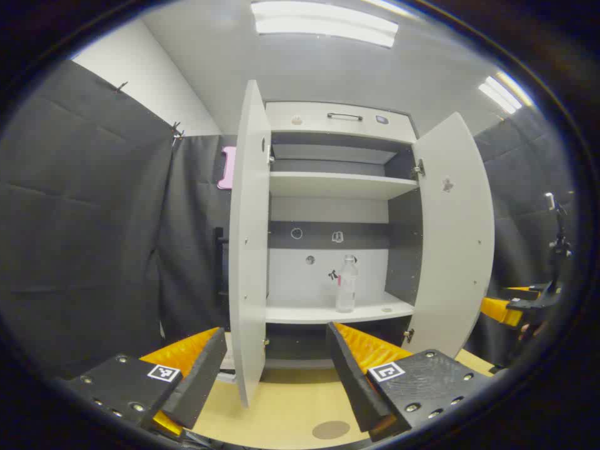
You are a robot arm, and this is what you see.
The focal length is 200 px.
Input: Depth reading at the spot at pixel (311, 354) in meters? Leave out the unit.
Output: 0.555
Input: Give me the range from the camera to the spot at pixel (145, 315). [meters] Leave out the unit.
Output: 0.713
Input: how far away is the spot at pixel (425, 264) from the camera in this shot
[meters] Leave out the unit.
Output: 0.536
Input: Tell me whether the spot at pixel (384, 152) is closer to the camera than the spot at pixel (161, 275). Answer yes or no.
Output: Yes
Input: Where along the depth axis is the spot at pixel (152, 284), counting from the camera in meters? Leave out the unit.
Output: 0.828
